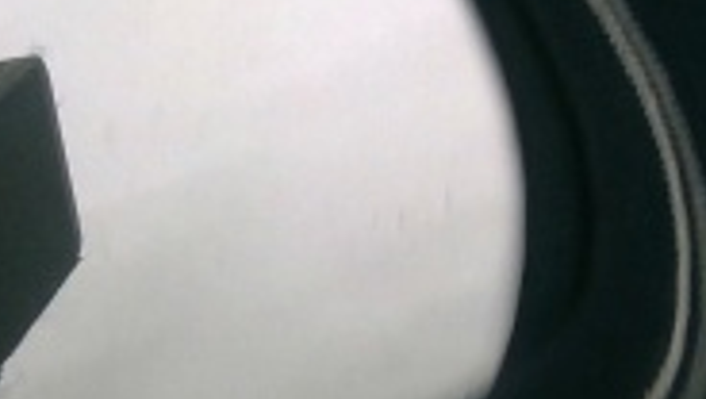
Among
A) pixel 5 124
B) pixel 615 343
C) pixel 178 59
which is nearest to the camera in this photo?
pixel 5 124

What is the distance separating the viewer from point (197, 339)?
14.0cm

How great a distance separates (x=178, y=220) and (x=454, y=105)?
5.6cm

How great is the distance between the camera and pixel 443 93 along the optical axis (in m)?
0.165

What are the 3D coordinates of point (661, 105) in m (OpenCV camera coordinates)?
(0.062, -0.019, 0.160)

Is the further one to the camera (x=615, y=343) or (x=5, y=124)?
(x=615, y=343)

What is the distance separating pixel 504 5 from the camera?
0.575 feet

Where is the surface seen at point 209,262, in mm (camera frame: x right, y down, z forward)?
(-24, 11, 146)

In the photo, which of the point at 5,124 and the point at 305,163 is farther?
the point at 305,163

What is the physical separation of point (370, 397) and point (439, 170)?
0.144 ft

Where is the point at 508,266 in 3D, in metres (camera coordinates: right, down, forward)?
(0.027, 0.012, 0.145)

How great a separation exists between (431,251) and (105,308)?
5.5 centimetres

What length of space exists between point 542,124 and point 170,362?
0.264 feet

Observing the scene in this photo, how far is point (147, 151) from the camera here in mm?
157

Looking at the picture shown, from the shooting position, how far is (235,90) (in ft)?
0.540

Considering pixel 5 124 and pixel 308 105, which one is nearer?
pixel 5 124

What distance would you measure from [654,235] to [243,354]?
74 millimetres

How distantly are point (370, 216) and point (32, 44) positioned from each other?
7.6 cm

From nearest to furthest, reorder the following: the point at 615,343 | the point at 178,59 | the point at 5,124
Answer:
the point at 5,124 < the point at 615,343 < the point at 178,59

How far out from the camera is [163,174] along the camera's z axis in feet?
0.508

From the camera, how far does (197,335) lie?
14.0 cm

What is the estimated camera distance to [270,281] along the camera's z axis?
0.476 feet

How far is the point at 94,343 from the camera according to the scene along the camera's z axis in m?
0.140
